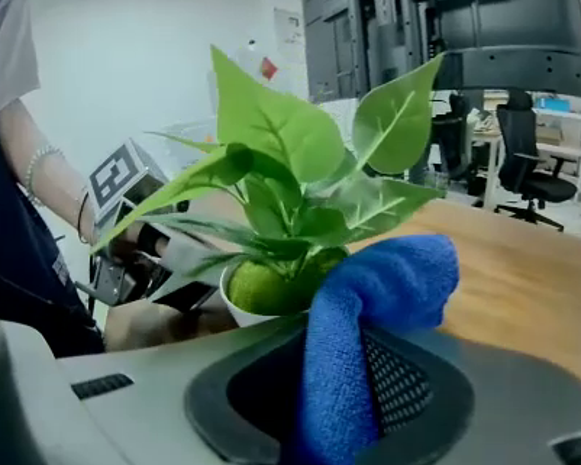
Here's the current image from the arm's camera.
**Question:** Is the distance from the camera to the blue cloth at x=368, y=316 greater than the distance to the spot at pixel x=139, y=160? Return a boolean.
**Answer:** false

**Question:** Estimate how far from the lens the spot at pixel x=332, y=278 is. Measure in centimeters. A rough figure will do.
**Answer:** roughly 11 centimeters

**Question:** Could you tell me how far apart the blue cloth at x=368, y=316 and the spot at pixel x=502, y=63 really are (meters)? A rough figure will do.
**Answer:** roughly 0.68 meters

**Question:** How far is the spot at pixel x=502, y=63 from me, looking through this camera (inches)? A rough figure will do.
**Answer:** roughly 11 inches

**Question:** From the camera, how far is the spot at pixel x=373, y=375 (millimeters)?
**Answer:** roughly 84 millimeters

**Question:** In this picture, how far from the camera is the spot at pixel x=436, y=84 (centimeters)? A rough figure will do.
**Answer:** roughly 47 centimeters

